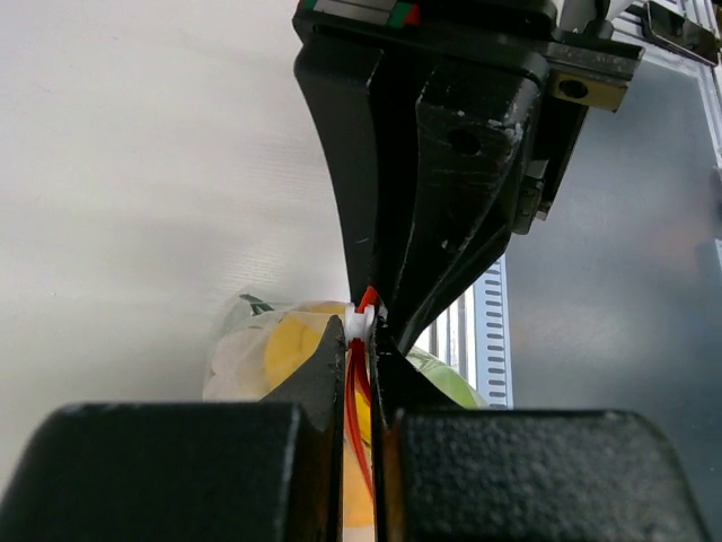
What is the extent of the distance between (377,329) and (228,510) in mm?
104

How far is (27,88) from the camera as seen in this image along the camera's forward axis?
368mm

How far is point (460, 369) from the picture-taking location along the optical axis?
418 mm

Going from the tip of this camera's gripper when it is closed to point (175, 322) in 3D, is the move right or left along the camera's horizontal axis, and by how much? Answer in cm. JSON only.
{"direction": "left", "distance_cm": 15.0}

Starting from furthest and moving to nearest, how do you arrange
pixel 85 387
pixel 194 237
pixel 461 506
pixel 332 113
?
pixel 194 237
pixel 85 387
pixel 332 113
pixel 461 506

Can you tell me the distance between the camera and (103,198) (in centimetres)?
36.2

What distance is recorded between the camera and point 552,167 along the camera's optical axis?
15.3 cm

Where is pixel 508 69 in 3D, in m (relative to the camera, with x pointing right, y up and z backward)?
(0.030, 0.044, -0.093)

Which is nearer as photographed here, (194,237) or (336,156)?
(336,156)

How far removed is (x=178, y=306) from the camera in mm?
357

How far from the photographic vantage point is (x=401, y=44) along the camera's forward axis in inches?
4.00

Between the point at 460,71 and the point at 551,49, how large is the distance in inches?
0.84

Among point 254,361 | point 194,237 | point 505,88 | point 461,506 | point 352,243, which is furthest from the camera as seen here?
point 194,237

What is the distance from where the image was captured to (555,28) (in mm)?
94

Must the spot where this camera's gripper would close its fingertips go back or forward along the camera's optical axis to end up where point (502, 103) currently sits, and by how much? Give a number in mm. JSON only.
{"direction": "back", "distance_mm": 54}

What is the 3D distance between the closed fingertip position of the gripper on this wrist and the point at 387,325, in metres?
0.01

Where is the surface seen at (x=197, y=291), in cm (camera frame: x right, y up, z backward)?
(-13.8, -1.4, -36.5)

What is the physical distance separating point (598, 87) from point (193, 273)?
33.4 centimetres

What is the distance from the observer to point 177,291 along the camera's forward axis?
1.181 ft

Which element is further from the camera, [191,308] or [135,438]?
[191,308]

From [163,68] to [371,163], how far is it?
0.38 meters

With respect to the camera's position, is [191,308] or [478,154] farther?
[191,308]

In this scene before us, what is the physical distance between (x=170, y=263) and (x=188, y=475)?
1.198 feet

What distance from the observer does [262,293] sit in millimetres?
381

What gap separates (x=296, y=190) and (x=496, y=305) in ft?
0.76

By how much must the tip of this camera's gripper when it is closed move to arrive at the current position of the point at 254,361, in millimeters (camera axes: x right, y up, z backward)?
(-71, -39, -139)

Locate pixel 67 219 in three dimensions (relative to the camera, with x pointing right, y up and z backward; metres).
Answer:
(-0.238, 0.044, -0.349)
